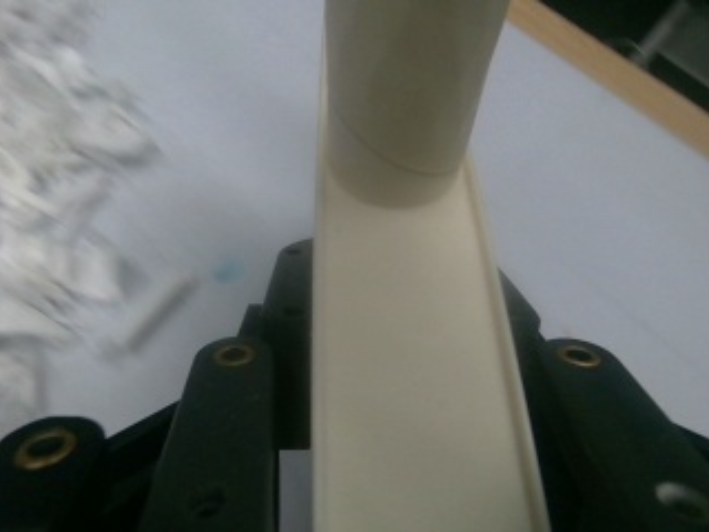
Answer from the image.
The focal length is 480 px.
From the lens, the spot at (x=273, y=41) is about 25.4 cm away.
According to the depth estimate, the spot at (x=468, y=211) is 9.4 cm from the camera.
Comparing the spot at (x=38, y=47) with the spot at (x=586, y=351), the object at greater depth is the spot at (x=38, y=47).
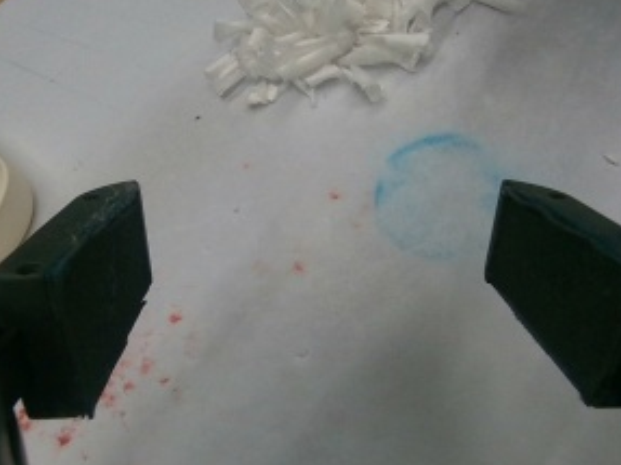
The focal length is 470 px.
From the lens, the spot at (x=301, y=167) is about 17.8 cm away.
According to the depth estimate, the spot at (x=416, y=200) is 15.6 cm from the camera.
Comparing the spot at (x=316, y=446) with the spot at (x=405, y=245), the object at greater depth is the spot at (x=405, y=245).
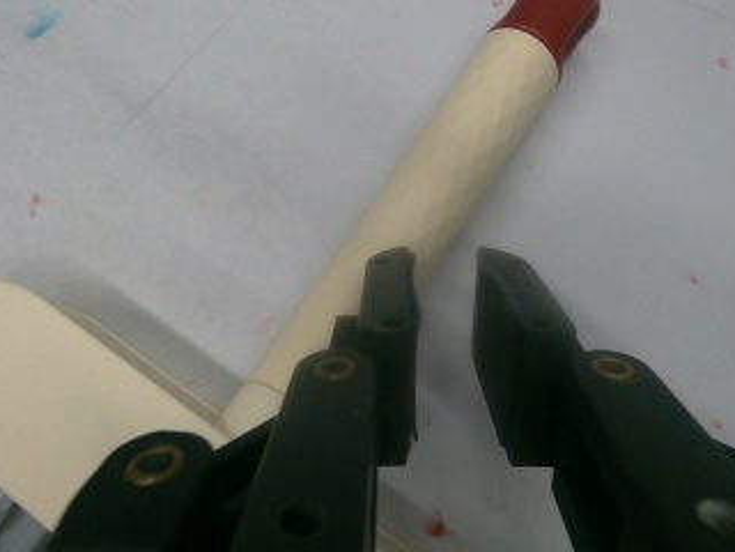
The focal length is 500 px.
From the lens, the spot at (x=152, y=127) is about 14.6 cm away.
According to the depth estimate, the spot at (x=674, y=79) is 14.3 cm from the camera.
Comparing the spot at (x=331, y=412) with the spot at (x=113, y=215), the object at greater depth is the spot at (x=113, y=215).
